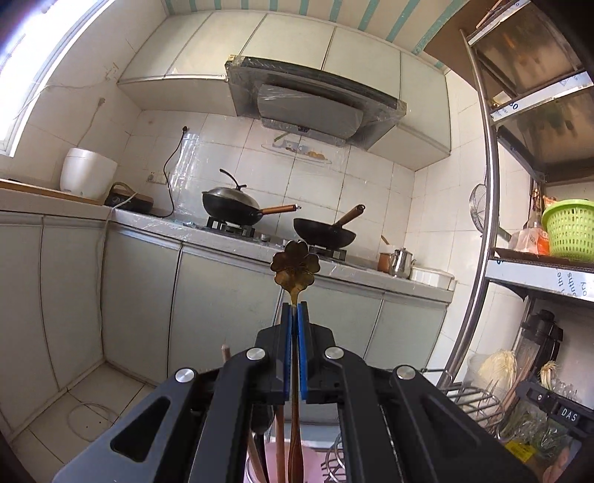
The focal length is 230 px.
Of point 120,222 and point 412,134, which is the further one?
point 412,134

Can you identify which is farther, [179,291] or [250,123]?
[250,123]

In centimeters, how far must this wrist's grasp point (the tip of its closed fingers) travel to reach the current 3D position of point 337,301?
72.4

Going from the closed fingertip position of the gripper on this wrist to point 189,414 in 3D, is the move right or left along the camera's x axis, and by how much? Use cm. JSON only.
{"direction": "left", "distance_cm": 3.2}

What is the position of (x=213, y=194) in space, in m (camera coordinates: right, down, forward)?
(-0.368, -0.257, 0.964)

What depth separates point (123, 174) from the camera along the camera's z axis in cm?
120.3

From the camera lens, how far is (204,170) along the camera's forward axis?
128.7 cm

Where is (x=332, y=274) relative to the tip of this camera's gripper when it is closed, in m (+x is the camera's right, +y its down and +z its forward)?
(0.131, 0.046, 0.673)

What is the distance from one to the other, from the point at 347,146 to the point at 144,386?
5.888ft

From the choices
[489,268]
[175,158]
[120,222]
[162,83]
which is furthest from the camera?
[175,158]

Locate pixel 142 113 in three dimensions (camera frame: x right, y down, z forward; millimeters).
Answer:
(-1146, -1039, 1200)

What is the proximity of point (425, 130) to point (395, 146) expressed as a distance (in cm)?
23.4

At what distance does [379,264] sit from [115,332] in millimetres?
1459

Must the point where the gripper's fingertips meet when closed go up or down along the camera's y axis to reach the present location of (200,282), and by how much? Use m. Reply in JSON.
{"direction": "down", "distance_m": 0.074}

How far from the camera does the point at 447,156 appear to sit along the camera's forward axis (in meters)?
1.053

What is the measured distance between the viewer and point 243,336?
79.4 cm

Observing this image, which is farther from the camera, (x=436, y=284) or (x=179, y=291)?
(x=436, y=284)

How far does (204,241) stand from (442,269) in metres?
1.096

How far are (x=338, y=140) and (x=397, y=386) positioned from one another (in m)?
1.503

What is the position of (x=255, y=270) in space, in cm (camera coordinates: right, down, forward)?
(-13.8, 6.3, 78.6)

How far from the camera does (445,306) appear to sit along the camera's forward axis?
877mm

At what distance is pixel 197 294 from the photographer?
76.9 cm

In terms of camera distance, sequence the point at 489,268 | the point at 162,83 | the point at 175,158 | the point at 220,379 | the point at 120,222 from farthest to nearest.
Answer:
the point at 175,158 → the point at 162,83 → the point at 120,222 → the point at 489,268 → the point at 220,379

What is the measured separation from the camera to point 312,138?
1341 mm

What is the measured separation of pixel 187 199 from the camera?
1.283 meters

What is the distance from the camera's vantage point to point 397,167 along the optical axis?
4.621 ft

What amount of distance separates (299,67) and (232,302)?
1056mm
